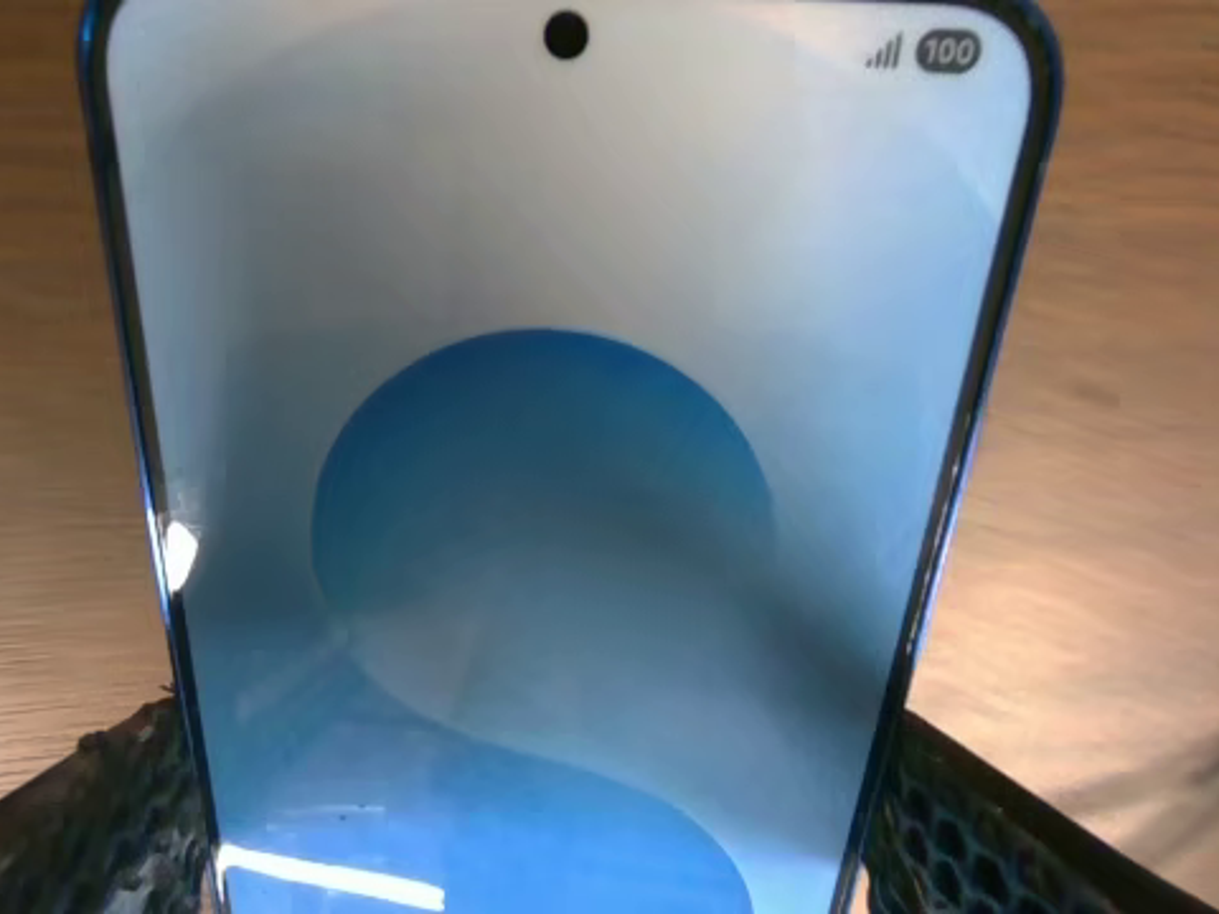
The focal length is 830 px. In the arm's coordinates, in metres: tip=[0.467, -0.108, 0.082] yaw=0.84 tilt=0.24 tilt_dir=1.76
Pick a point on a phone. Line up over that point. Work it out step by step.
Phone: pixel (565, 262)
Spot straight below the gripper: (544, 750)
Error right in the picture ≈ -0.001 m
Error up in the picture ≈ 0.055 m
Picture right, in the arm's axes = (cos(yaw), sin(yaw)) = (cos(0.84), sin(0.84)) = (0.667, 0.745)
Picture up, in the arm's axes = (-sin(yaw), cos(yaw)) = (-0.745, 0.667)
Move = error right * picture right + error up * picture up = -0.001 * (0.667, 0.745) + 0.055 * (-0.745, 0.667) = (-0.042, 0.036) m
New position = tip + move = (0.467, -0.108) + (-0.042, 0.036) = (0.425, -0.072) m
Distance to move = sqrt((-0.042)^2 + 0.036^2) = 0.055 m
Lined up before the move (within 0.02 m)? 0.055 >= 0.02, so no
